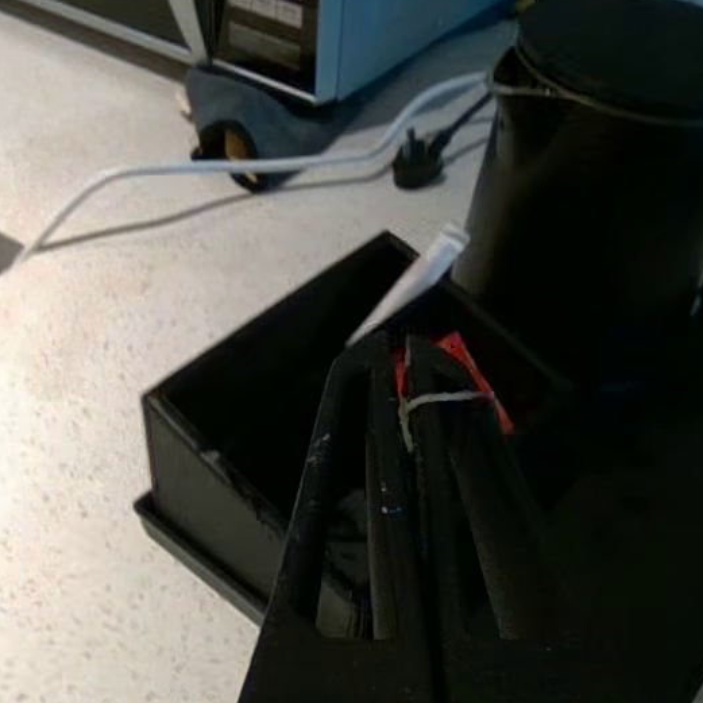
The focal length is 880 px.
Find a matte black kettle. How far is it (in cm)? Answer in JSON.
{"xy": [641, 82], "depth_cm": 35.5}
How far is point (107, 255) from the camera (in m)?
0.554
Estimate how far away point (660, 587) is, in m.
0.403
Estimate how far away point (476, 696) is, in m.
0.076
